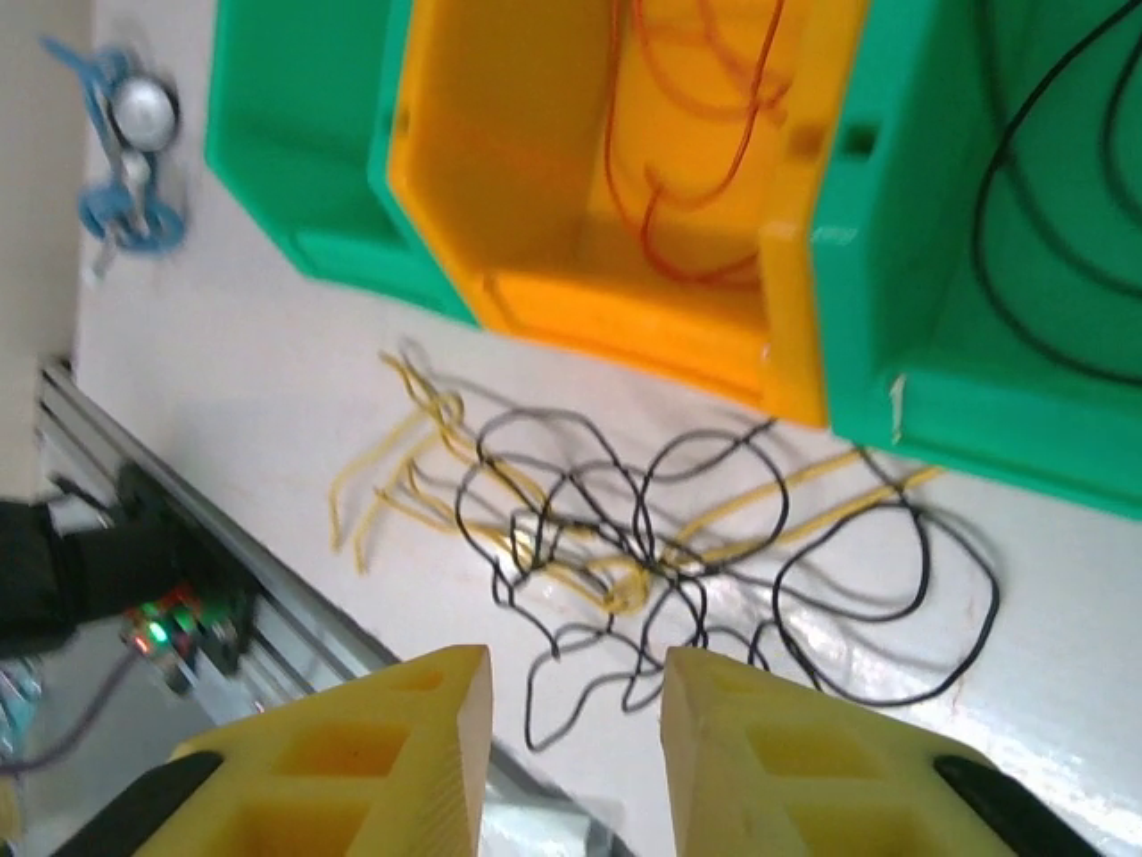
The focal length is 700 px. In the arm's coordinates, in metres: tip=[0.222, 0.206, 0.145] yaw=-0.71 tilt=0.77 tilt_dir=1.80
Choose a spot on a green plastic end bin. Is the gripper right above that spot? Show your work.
Green plastic end bin: at (953, 375)
Spot straight below the gripper: (862, 535)
Error right in the image ≈ 0.030 m
Error up in the image ≈ 0.043 m
Image right, in the arm's axes = (cos(yaw), sin(yaw)) = (cos(-0.71), sin(-0.71)) = (0.758, -0.652)
Image up, in the arm's axes = (-sin(yaw), cos(yaw)) = (0.652, 0.758)
Move = error right × image right + error up × image up = 0.030 × (0.758, -0.652) + 0.043 × (0.652, 0.758) = (0.051, 0.013) m
Goal = tip + move = (0.222, 0.206) + (0.051, 0.013) = (0.273, 0.219) m
Distance to move = √(0.051² + 0.013²) = 0.053 m
Lined up (within 0.02 m)? 0.053 ≥ 0.02, so no
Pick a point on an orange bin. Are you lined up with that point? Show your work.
Orange bin: at (609, 165)
Spot straight below the gripper: (862, 535)
Error right in the image ≈ -0.083 m
Error up in the image ≈ 0.117 m
Image right, in the arm's axes = (cos(yaw), sin(yaw)) = (cos(-0.71), sin(-0.71)) = (0.758, -0.652)
Image up, in the arm's axes = (-sin(yaw), cos(yaw)) = (0.652, 0.758)
Move = error right × image right + error up × image up = -0.083 × (0.758, -0.652) + 0.117 × (0.652, 0.758) = (0.013, 0.143) m
Goal = tip + move = (0.222, 0.206) + (0.013, 0.143) = (0.235, 0.349) m
Distance to move = √(0.013² + 0.143²) = 0.144 m
Lined up (within 0.02 m)? 0.144 ≥ 0.02, so no
